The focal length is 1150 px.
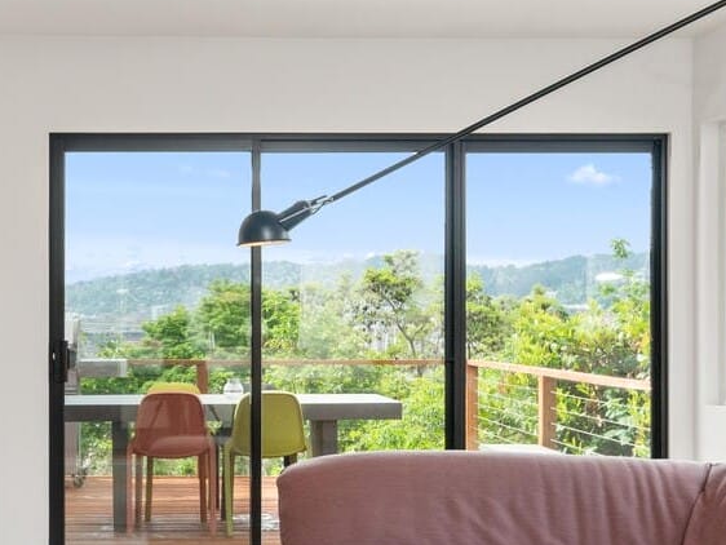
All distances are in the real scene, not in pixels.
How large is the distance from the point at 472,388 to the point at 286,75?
5.34ft

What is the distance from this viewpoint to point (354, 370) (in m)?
5.22

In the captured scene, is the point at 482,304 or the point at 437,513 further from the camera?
the point at 482,304

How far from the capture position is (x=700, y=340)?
5308 mm

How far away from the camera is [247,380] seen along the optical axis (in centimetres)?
515

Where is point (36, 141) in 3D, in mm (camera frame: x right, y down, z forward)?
(-1424, -578, 4892)

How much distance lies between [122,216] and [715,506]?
2758 millimetres

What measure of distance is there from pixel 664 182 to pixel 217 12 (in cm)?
218

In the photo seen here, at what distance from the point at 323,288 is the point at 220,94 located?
38.6 inches

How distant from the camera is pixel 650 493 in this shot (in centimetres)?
360

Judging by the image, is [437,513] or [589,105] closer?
[437,513]

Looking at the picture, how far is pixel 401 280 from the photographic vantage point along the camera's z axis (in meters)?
5.27

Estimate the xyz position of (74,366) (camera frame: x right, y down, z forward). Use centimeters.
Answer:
(-128, 42, 496)

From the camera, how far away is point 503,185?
5372 mm

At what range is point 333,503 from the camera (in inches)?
138

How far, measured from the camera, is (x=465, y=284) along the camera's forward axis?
17.4 feet

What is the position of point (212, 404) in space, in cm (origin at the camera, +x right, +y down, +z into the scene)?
(-68, 60, 513)

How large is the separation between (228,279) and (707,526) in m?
2.40

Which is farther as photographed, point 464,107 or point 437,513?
point 464,107

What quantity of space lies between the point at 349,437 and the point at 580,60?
1953mm

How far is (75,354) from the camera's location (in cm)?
497
